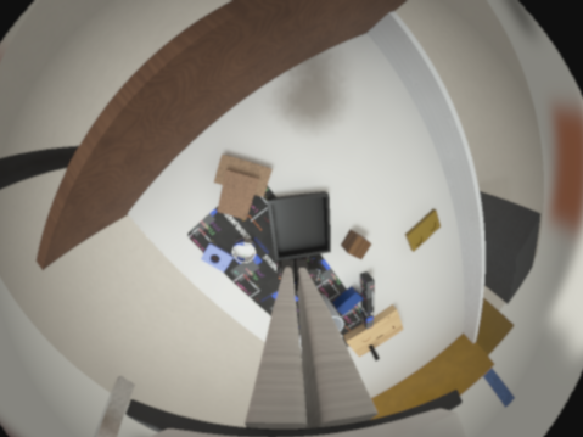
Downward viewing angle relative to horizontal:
71 deg
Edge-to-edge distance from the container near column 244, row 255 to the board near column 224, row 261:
0.9 centimeters
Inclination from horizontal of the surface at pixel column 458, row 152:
89 deg
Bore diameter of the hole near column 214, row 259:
2.5 centimeters
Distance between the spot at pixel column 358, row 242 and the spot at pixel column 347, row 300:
17.4 centimeters
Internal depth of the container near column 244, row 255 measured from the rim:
2.1 centimeters
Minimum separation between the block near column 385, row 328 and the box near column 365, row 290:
1.8 centimeters
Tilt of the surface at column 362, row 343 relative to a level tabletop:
2 deg
